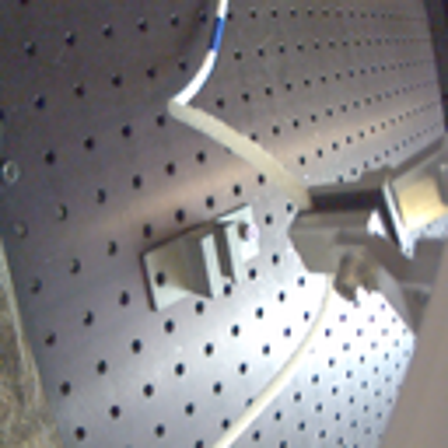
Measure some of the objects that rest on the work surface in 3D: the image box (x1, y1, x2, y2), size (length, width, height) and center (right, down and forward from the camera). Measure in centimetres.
1. gray metal bracket: [144, 206, 259, 312]; [8.7, 3.6, 2.8]; [-0.5, 1.7, 23.6] cm

